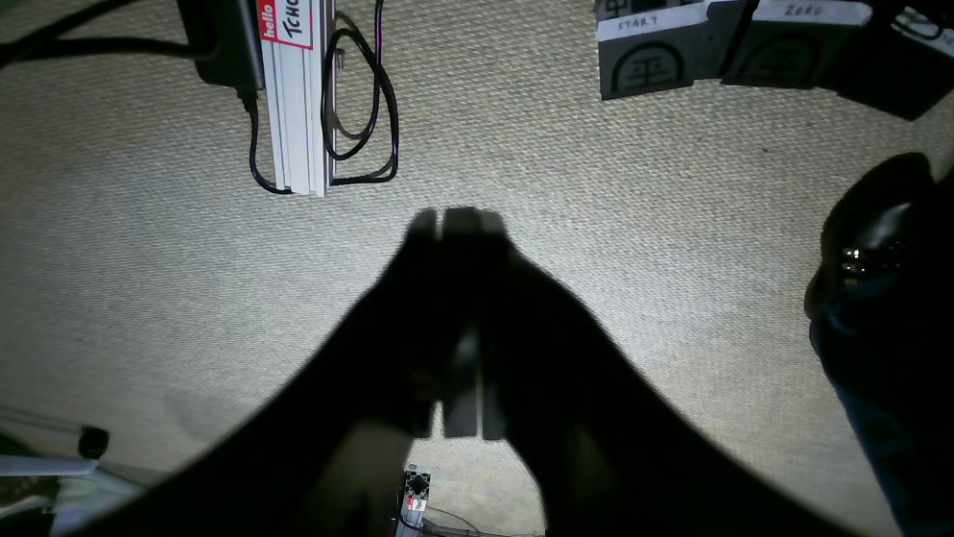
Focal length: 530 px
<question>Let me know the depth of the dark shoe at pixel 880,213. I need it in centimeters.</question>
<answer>Its depth is about 60.3 cm.</answer>
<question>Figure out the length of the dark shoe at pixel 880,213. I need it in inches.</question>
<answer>Estimated 7.8 in.</answer>
